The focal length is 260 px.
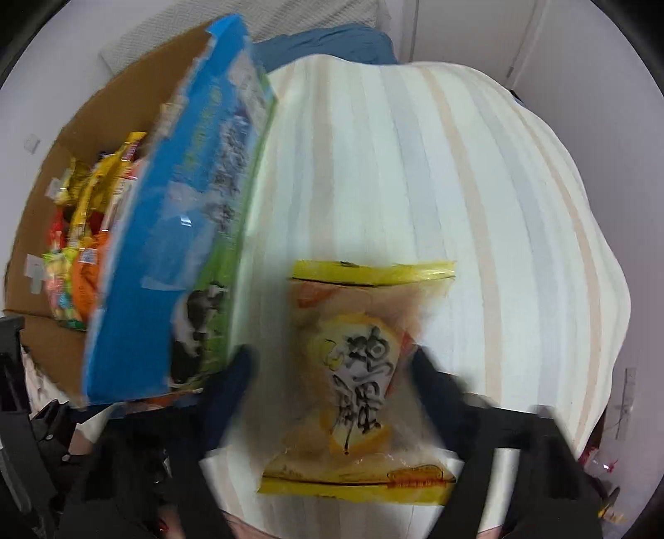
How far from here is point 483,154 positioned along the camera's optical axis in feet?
0.554

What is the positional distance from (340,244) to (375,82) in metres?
0.184

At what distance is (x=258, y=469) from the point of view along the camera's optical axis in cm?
15.7

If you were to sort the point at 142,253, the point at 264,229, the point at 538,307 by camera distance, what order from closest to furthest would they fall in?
the point at 142,253 → the point at 538,307 → the point at 264,229

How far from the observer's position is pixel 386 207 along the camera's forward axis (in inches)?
6.97

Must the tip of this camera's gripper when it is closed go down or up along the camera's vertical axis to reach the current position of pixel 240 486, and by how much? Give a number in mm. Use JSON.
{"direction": "down", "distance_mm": 131}

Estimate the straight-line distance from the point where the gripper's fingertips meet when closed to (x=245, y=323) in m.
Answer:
0.077

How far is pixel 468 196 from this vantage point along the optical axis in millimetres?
165

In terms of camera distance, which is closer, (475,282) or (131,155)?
(475,282)

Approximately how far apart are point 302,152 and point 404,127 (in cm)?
9.1

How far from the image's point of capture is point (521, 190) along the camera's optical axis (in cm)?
15.6

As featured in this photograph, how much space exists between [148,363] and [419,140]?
239mm

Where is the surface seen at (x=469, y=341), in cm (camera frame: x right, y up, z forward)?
(9.2, -3.8, 14.6)

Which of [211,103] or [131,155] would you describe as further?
[131,155]

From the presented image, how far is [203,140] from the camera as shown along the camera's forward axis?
119 millimetres

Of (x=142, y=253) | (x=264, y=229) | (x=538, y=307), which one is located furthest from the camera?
(x=264, y=229)

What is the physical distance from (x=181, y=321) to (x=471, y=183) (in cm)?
21.7

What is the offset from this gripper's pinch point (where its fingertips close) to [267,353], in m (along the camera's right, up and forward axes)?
(-0.042, -0.012, 0.042)

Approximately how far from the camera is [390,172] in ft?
0.597

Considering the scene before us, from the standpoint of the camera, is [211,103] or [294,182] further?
[294,182]

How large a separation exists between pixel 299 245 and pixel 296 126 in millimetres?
123

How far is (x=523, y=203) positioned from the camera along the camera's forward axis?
15.4 centimetres

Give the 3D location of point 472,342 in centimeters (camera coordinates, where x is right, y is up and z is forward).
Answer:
(9.3, -3.8, 14.5)

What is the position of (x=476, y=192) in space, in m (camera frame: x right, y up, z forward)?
(0.113, 0.069, 0.165)

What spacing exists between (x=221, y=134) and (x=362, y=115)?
0.425ft

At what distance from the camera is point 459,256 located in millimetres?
159

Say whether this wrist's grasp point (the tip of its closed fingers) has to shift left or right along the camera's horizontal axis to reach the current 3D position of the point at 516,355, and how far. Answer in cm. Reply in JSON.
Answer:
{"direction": "right", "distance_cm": 12.5}
